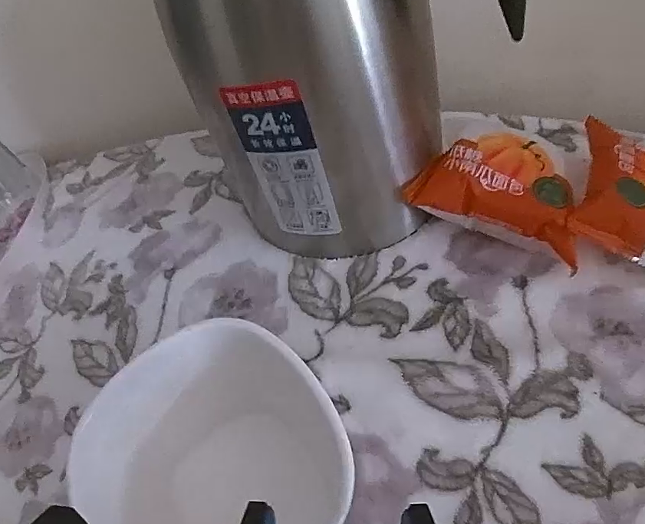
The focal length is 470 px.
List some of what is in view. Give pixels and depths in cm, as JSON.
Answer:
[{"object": "steel thermos", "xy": [301, 51], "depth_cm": 18.2}, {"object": "white squarish bowl", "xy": [209, 442], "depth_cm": 21.5}]

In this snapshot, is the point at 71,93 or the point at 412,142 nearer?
the point at 412,142

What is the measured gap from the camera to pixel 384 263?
26.2 centimetres

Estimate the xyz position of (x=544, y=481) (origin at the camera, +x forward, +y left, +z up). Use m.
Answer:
(0.171, -0.097, -0.089)

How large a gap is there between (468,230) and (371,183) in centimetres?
6.9

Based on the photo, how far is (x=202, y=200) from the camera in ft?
1.107

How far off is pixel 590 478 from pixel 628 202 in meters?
0.140

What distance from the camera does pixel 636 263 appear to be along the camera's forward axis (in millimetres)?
224

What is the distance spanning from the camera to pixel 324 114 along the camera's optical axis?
20.1 cm

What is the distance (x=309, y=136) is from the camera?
208 millimetres

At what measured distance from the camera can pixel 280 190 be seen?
240 mm

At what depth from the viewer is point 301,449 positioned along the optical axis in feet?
0.670

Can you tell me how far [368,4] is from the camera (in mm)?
176

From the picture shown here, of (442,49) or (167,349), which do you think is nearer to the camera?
(167,349)

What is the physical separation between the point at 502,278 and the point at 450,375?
0.065 metres

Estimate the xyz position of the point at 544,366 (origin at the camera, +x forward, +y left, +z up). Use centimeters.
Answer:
(20.3, -10.5, -4.5)

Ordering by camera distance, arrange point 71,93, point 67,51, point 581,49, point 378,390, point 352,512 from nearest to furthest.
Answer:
point 352,512, point 378,390, point 581,49, point 67,51, point 71,93

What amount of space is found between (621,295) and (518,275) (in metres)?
0.058
